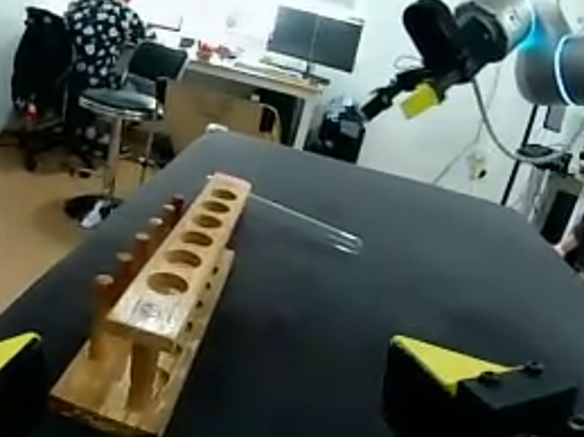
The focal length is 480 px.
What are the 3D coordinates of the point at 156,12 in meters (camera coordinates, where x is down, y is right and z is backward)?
(-1.353, -0.863, -2.815)

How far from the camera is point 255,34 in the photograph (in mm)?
2823

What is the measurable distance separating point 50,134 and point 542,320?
2.635 m

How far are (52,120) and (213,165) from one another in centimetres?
190.1

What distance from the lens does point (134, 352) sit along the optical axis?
0.234m

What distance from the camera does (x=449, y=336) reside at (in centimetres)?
44.4

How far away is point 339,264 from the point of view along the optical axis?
53.6cm

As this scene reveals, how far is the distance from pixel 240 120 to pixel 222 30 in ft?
4.806

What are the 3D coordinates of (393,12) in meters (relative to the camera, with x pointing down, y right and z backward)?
(-1.247, 0.664, -2.702)

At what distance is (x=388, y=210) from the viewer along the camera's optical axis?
762 mm

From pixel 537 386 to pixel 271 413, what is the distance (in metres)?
0.240

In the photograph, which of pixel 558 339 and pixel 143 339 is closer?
pixel 143 339

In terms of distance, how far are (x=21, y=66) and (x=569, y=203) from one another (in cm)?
320.8

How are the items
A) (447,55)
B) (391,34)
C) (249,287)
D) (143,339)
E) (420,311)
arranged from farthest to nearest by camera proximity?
(391,34) > (447,55) > (420,311) > (249,287) > (143,339)

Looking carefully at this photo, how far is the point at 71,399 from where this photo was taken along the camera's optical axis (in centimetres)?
23.6

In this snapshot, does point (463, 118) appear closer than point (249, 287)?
No

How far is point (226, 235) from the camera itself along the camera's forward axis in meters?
0.328

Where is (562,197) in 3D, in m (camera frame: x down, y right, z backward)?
(-0.088, 1.689, -2.607)

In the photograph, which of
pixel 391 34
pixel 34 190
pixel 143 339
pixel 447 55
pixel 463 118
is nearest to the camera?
pixel 143 339

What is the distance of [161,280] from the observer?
0.260m

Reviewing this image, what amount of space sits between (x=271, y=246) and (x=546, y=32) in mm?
488

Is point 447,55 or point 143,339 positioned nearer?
point 143,339

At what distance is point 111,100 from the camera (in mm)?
1728
